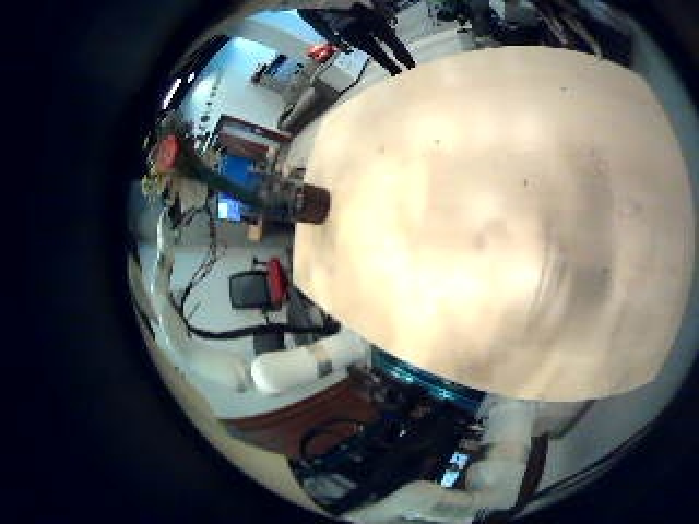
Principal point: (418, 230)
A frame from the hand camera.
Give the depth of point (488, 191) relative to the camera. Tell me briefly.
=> From the lens, point (488, 191) is about 0.245 metres away.
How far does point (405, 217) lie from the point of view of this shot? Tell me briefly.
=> The depth of point (405, 217) is 0.319 metres.
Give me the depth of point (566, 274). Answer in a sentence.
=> Seen from the camera, point (566, 274) lies at a depth of 0.177 metres.
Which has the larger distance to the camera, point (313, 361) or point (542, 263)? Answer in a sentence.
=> Looking at point (313, 361) and point (542, 263), the one further back is point (313, 361).
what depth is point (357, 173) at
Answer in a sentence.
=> Relative to the camera, point (357, 173) sits at a depth of 0.408 metres.
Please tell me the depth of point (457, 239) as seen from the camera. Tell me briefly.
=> Looking through the camera, point (457, 239) is about 0.264 metres away.
